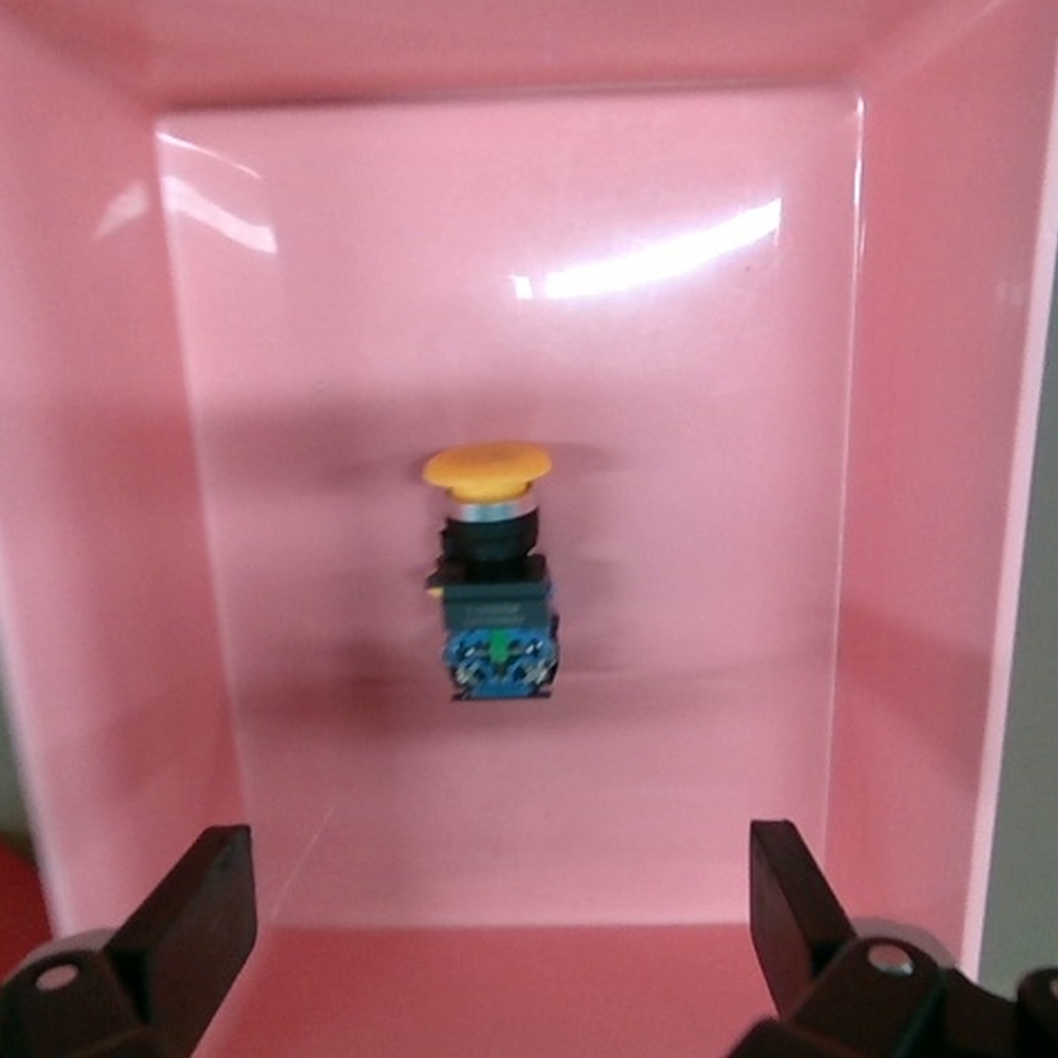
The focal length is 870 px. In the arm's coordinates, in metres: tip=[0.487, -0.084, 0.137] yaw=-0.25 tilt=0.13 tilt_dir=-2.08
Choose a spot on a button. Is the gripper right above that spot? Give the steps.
Button: at (492, 572)
Spot straight below the gripper: (531, 634)
Gap right in the picture ~ -0.012 m
Gap up in the picture ~ 0.020 m
Picture right, in the arm's axes = (cos(yaw), sin(yaw)) = (cos(-0.25), sin(-0.25)) = (0.969, -0.247)
Picture up, in the arm's axes = (-sin(yaw), cos(yaw)) = (0.247, 0.969)
Move = gap right * picture right + gap up * picture up = -0.012 * (0.969, -0.247) + 0.020 * (0.247, 0.969) = (-0.007, 0.022) m
Target = tip + move = (0.487, -0.084) + (-0.007, 0.022) = (0.480, -0.062) m
Length of the move = sqrt((-0.007)**2 + 0.022**2) = 0.023 m
Lined up (within 0.02 m)? 0.023 >= 0.02, so no
